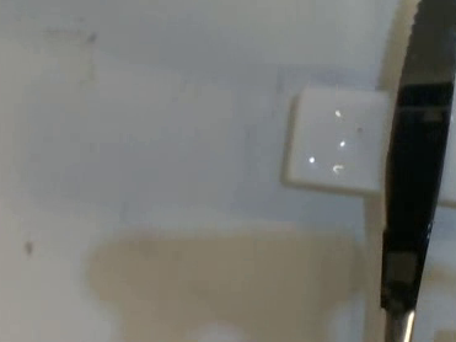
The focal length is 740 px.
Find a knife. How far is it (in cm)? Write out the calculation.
Location: (423, 106)
Opposite edges: (386, 212), (431, 218)
Size in pixels = √((431 − 386)² + (218 − 212)²) = 45 px
Real size ≈ 1.3 cm
Distance = focal length × real size ÷ size in pixels = 740 × 1.3 ÷ 45 = 21.4 cm
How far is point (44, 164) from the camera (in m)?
0.272
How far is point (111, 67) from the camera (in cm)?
26.4
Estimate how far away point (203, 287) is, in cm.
26.4
